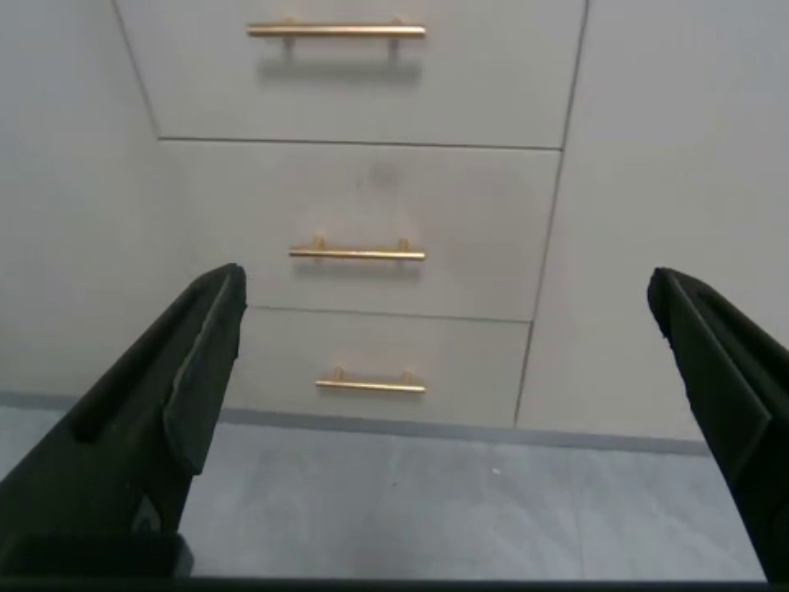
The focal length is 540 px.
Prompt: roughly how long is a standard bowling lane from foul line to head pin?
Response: It's 60 feet, or about 18.3 m.

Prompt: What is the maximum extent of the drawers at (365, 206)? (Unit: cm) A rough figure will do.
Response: 40 centimeters

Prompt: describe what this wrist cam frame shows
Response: A pale cabinet front with three stacked drawers with gold bar handles, above a grey floor, with dark gripper fingers at the left and right edges.

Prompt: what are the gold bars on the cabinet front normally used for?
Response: They're handles for pulling the drawers open.

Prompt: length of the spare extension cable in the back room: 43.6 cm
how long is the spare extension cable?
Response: The spare extension cable is 43.6 cm long.

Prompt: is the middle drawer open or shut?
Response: The middle drawer is shut.

